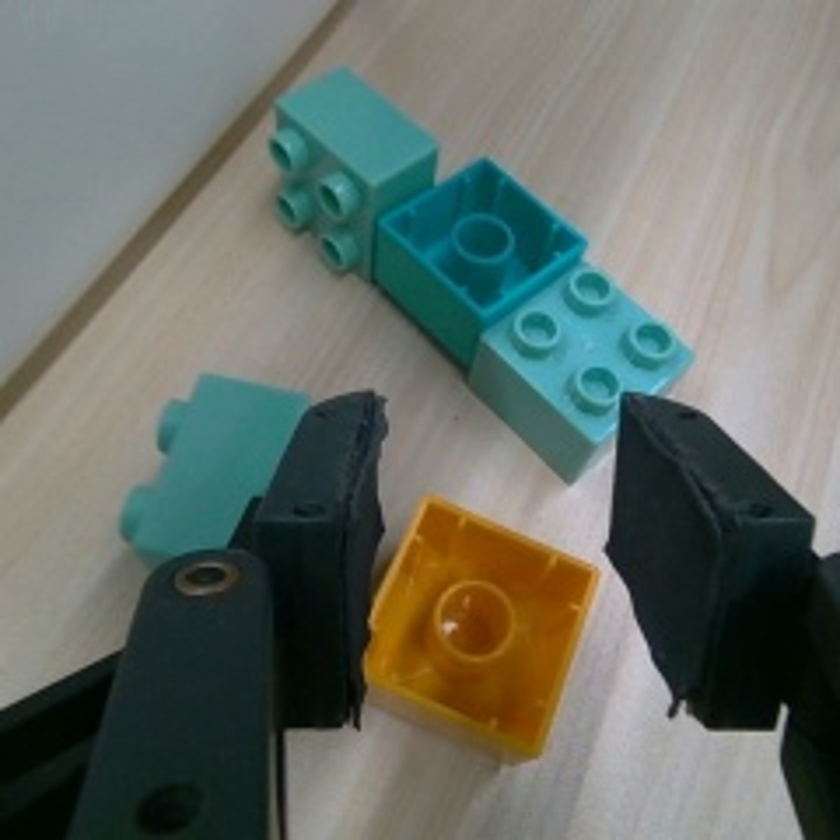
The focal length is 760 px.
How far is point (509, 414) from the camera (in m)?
0.158
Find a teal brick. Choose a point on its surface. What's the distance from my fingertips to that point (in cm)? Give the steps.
Where the fingertips would meet: at (498, 470), depth ≈ 11.4 cm
Teal brick: at (579, 348), depth ≈ 15.0 cm
Ahead = object depth - fingertip depth = 15.0 - 11.4 = 3.6 cm
Right of the fingertips ≈ 1.9 cm
Down from the fingertips ≈ -2.2 cm
Total distance = sqrt(ahead^2 + right^2 + down^2) = sqrt(3.6^2 + 1.9^2 + (-2.2)^2) = 4.6 cm
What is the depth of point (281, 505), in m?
0.077
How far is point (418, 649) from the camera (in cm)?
12.2
